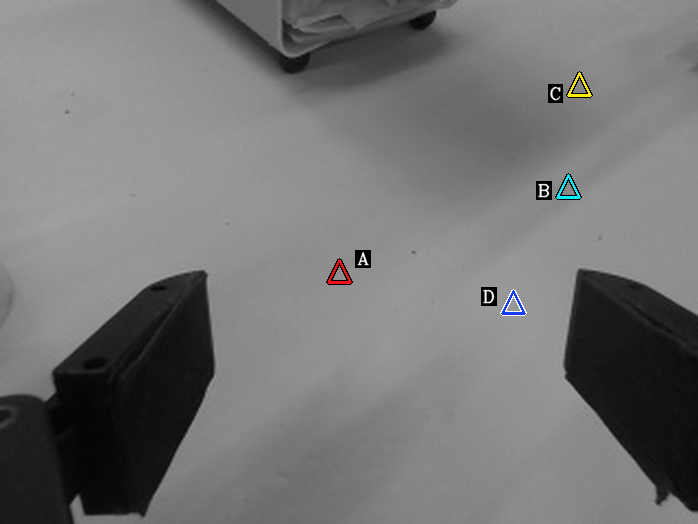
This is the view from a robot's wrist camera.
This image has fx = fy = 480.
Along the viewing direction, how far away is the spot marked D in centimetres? 16 centimetres
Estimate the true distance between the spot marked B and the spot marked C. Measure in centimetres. 9 centimetres
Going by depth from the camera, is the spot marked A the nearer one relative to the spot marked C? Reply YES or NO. YES
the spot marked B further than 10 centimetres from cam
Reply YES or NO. YES
